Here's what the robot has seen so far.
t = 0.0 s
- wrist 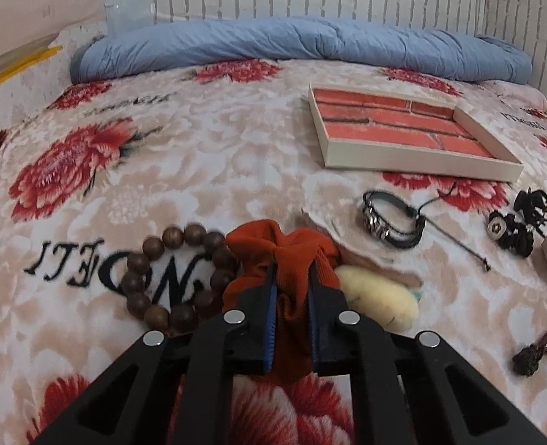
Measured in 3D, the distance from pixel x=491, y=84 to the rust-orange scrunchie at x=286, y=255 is one hundred eighteen centimetres.
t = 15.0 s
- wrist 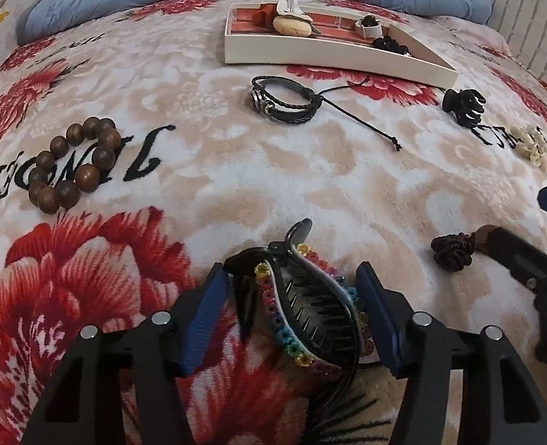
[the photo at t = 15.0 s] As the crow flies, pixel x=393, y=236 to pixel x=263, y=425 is twelve centimetres.
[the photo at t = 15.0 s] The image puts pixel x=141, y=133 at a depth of eighteen centimetres.
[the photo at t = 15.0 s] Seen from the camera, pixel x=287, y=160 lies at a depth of seventeen centimetres.
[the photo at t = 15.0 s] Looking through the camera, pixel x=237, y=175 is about sixteen centimetres away.
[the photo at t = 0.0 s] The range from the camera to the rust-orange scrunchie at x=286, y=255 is twelve centimetres.
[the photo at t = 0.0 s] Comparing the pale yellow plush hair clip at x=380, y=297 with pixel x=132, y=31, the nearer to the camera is the pale yellow plush hair clip at x=380, y=297.
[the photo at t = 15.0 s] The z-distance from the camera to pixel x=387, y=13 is fifty-eight centimetres.
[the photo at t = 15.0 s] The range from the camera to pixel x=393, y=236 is fourteen centimetres.
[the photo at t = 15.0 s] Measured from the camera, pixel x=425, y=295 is twelve centimetres away.
